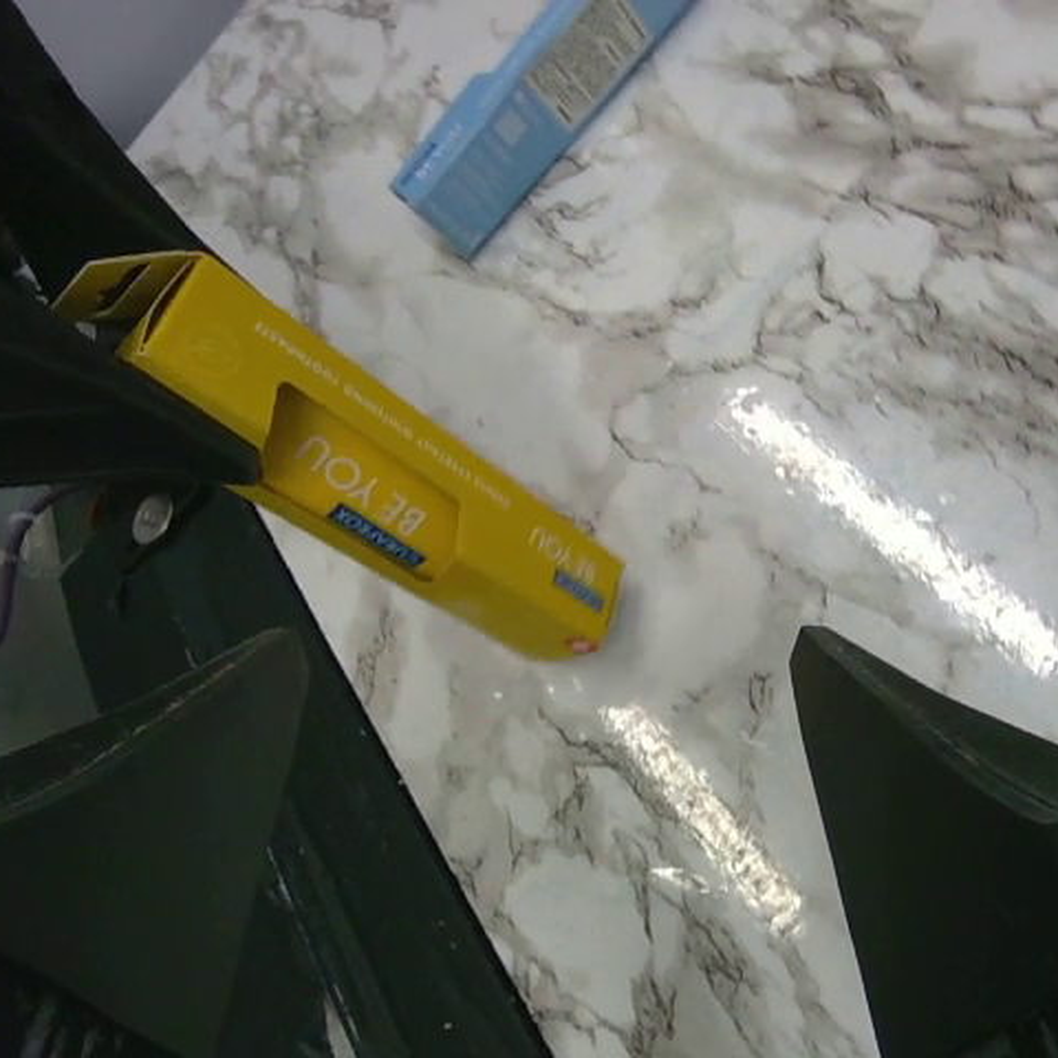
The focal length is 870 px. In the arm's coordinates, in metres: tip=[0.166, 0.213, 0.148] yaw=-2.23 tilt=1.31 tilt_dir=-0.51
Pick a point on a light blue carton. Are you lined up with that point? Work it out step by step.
Light blue carton: pixel (512, 122)
Spot straight below the gripper: (782, 752)
Gap right in the picture ≈ -0.079 m
Gap up in the picture ≈ 0.270 m
Picture right, in the arm's axes = (cos(yaw), sin(yaw)) = (cos(-2.23), sin(-2.23)) = (-0.612, -0.790)
Picture up, in the arm's axes = (-sin(yaw), cos(yaw)) = (0.790, -0.612)
Move = gap right × picture right + gap up × picture up = -0.079 × (-0.612, -0.790) + 0.270 × (0.790, -0.612) = (0.262, -0.103) m
Target = tip + move = (0.166, 0.213) + (0.262, -0.103) = (0.428, 0.110) m
Length of the move = √(0.262² + (-0.103)²) = 0.282 m
Lined up (within 0.02 m)? 0.282 ≥ 0.02, so no
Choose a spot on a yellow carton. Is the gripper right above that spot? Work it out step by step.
Yellow carton: pixel (364, 472)
Spot straight below the gripper: (782, 752)
Gap right in the picture ≈ -0.077 m
Gap up in the picture ≈ 0.068 m
Picture right, in the arm's axes = (cos(yaw), sin(yaw)) = (cos(-2.23), sin(-2.23)) = (-0.612, -0.790)
Picture up, in the arm's axes = (-sin(yaw), cos(yaw)) = (0.790, -0.612)
Move = gap right × picture right + gap up × picture up = -0.077 × (-0.612, -0.790) + 0.068 × (0.790, -0.612) = (0.101, 0.019) m
Target = tip + move = (0.166, 0.213) + (0.101, 0.019) = (0.267, 0.232) m
Length of the move = √(0.101² + 0.019²) = 0.103 m
Lined up (within 0.02 m)? 0.103 ≥ 0.02, so no
